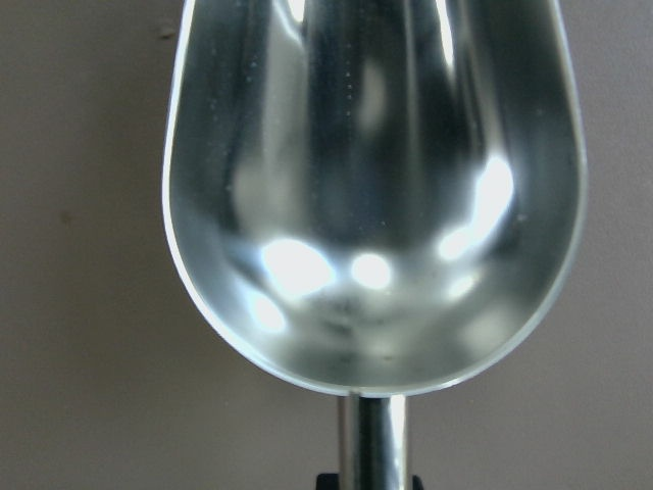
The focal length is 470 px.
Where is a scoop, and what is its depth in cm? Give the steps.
Pixel: (374, 165)
Opposite edges: (169, 244), (575, 244)
Size in the image = 575 - 169 = 406 px
Real size ≈ 12.8 cm
Depth = focal length × real size / size in the image = 470 × 12.8 / 406 = 14.8 cm
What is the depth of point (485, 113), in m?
0.14
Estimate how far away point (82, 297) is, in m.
0.18
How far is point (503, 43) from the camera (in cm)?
14.3
